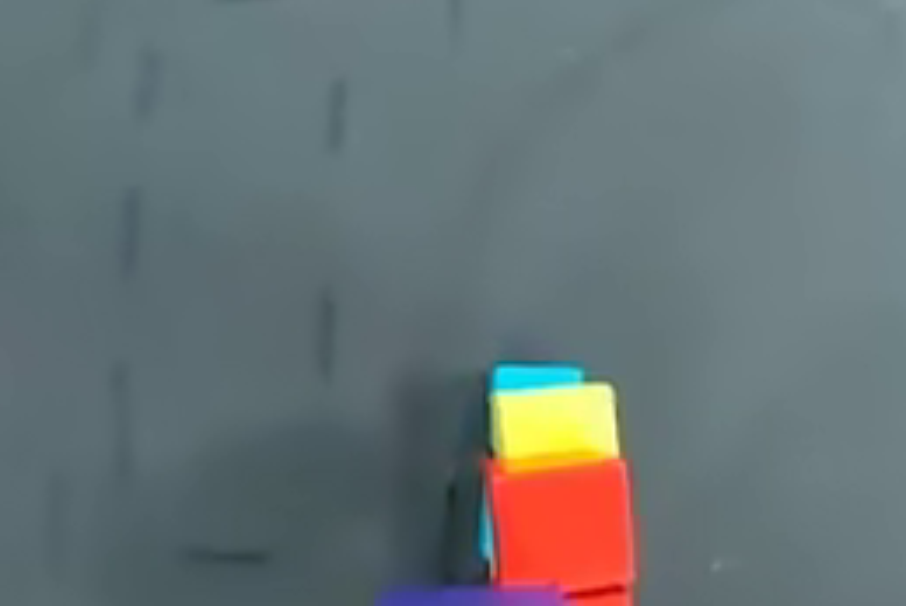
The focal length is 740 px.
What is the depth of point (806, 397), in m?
0.291
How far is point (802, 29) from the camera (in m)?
0.298
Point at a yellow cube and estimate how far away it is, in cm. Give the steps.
Position in the image: (550, 425)
Edges: (490, 434), (615, 419)
Size in pixels = sqrt((615 - 490)^2 + (434 - 419)^2) = 126 px
Actual size ≈ 3.4 cm
Distance = focal length * actual size / size in pixels = 740 * 3.4 / 126 = 20.0 cm
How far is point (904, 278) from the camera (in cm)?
29.7
